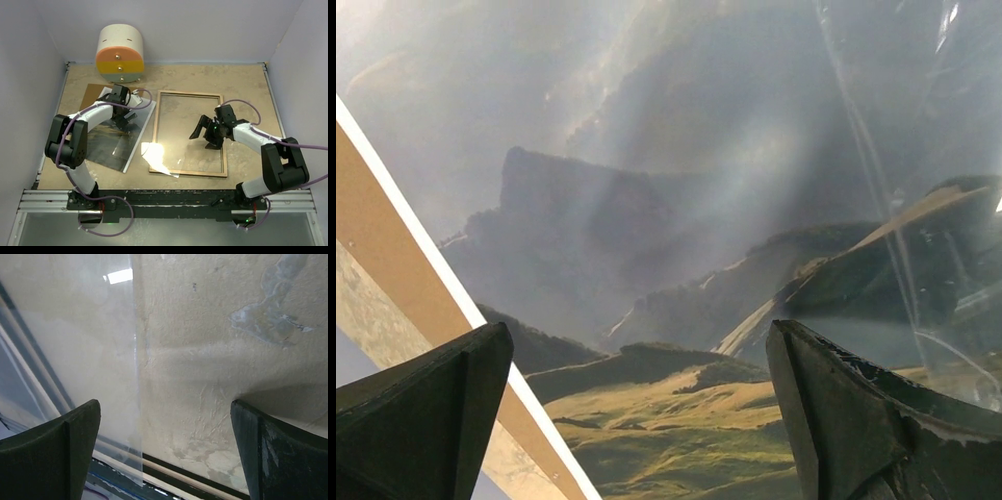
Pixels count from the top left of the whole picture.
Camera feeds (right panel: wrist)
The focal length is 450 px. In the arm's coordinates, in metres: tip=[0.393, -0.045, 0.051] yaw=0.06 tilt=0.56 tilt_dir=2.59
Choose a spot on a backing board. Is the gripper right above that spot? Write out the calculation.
Backing board: pixel (341, 208)
Going straight down, the gripper lands at: (679, 285)
Error right in the image: about -0.209 m
Error up in the image: about -0.009 m, after correcting for the viewing angle (in raw pixels, the point is above the landing spot)
Image right, in the arm's axes = (cos(yaw), sin(yaw)) = (cos(0.06), sin(0.06)) = (0.998, 0.060)
Image up, in the arm's axes = (-sin(yaw), cos(yaw)) = (-0.060, 0.998)
Move = error right * image right + error up * image up = -0.209 * (0.998, 0.060) + (-0.009) * (-0.060, 0.998) = (-0.208, -0.022) m
Target = tip + move = (0.393, -0.045) + (-0.208, -0.022) = (0.185, -0.067) m
Length of the move = sqrt((-0.208)^2 + (-0.022)^2) = 0.209 m
Lined up (within 0.02 m)? 0.209 >= 0.02, so no
